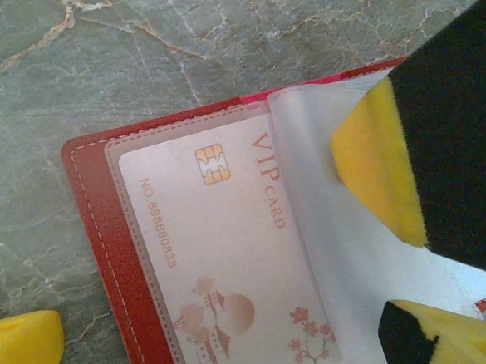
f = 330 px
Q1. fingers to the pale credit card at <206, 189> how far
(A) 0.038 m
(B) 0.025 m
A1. A

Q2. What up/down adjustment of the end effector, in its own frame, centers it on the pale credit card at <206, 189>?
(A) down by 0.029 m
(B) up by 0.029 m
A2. B

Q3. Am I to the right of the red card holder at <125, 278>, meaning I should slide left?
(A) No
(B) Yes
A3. B

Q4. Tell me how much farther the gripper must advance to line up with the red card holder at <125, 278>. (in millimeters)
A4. 9 mm

